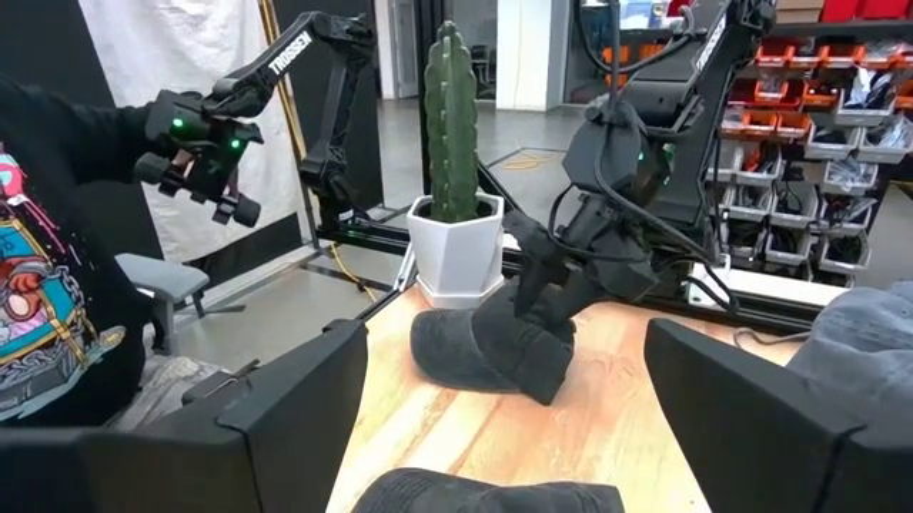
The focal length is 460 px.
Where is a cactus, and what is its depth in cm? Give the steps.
Position in the image: (455, 116)
Edges: (426, 123), (476, 121)
Size in pixels = sqrt((476 - 426)^2 + (123 - 121)^2) = 50 px
True size ≈ 6.5 cm
Depth = focal length * true size / size in pixels = 460 * 6.5 / 50 = 59.8 cm
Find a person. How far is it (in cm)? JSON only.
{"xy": [42, 328], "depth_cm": 46.8}
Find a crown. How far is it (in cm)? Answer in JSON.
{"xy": [542, 321], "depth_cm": 51.1}
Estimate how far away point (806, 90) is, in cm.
193.2
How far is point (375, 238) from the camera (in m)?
0.904
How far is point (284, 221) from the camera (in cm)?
277.4
